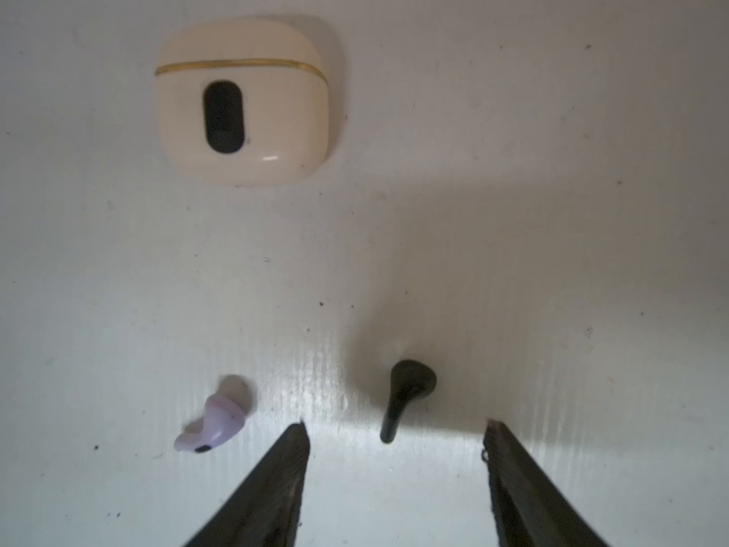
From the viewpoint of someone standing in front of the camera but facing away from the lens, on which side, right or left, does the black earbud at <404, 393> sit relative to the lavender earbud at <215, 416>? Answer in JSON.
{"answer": "right"}

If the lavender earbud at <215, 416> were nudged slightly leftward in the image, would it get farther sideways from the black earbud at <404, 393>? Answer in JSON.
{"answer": "yes"}

